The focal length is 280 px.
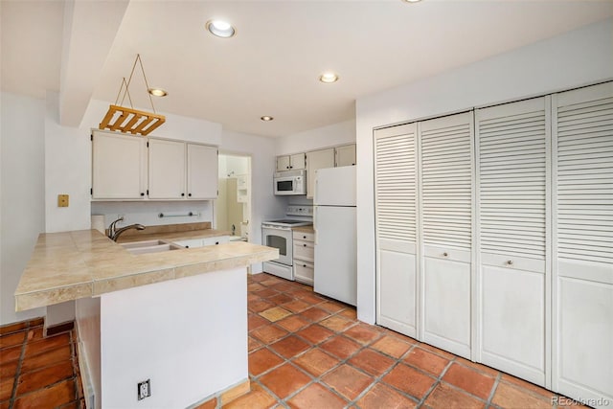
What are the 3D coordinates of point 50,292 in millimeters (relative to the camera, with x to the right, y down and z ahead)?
(-956, 329, 1033)

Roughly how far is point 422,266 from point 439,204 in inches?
22.6

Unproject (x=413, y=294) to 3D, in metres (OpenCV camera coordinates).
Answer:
(0.98, 0.83, 2.54)

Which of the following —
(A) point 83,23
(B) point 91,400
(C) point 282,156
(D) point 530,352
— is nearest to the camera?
(A) point 83,23

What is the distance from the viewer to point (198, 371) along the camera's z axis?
64.0 inches

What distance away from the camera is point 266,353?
230 centimetres

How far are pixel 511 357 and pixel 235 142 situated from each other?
4134 mm

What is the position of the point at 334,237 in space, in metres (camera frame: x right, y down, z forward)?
(0.35, 0.40, 3.40)

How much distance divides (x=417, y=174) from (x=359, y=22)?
136 centimetres

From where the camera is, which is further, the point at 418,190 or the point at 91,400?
the point at 418,190

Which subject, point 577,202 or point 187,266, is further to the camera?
point 577,202

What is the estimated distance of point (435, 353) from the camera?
230cm

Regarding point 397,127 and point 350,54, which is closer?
point 350,54

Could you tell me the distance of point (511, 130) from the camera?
2006 millimetres

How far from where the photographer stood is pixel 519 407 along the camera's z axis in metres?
1.72

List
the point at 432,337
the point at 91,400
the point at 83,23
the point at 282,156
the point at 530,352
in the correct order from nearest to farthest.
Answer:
the point at 83,23 < the point at 91,400 < the point at 530,352 < the point at 432,337 < the point at 282,156

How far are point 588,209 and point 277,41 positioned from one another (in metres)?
2.26

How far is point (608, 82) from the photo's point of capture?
1.66 m

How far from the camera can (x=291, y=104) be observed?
123 inches

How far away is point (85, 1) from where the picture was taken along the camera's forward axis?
111 centimetres

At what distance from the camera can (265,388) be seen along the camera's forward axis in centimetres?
188

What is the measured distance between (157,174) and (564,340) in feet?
13.3

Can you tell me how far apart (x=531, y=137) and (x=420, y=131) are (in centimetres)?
80
